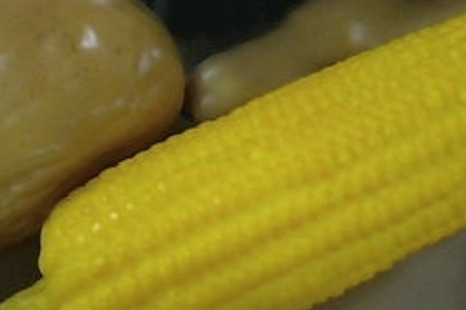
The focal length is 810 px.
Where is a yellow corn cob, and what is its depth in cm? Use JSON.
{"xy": [266, 209], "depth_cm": 16.9}
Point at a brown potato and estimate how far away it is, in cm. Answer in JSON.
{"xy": [2, 93], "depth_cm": 18.2}
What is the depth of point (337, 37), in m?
0.20
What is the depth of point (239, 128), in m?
0.18
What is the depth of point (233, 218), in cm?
16.9
